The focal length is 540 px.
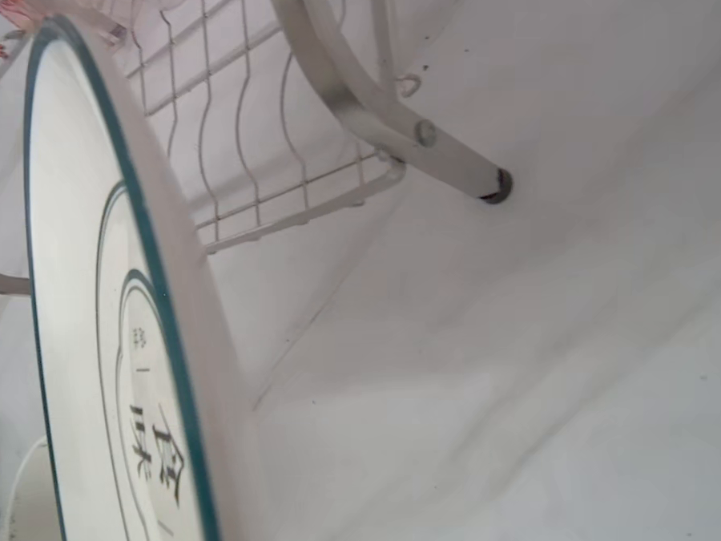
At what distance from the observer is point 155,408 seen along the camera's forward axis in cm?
14.5

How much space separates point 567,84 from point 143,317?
209mm

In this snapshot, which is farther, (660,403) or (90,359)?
(660,403)

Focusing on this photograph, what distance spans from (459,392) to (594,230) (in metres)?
0.090

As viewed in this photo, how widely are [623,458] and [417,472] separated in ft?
0.302

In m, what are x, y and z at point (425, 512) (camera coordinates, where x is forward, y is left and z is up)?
(0.279, -0.030, -0.115)

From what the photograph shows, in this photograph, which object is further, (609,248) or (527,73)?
(527,73)

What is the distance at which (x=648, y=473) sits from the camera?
232 mm

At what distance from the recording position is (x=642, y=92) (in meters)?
0.245

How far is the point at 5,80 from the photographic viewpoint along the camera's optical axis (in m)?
0.628

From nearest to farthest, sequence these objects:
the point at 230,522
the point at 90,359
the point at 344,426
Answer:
the point at 230,522 → the point at 90,359 → the point at 344,426

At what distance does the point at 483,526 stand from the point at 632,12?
0.218 meters

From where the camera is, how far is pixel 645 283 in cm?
23.8

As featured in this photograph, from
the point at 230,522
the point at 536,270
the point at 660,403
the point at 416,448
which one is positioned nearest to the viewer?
the point at 230,522

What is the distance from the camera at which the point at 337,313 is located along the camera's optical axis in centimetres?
31.6

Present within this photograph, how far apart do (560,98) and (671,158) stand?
0.051m

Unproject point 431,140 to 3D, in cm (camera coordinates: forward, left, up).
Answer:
(20.4, -2.3, 4.4)

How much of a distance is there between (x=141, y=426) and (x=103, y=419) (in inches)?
1.31

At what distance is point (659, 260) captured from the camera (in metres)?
0.236

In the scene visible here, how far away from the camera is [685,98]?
0.236 meters

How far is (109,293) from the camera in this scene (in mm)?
159

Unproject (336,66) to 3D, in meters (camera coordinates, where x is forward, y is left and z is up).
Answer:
(0.165, 0.009, 0.057)

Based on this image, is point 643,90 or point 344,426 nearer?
point 643,90
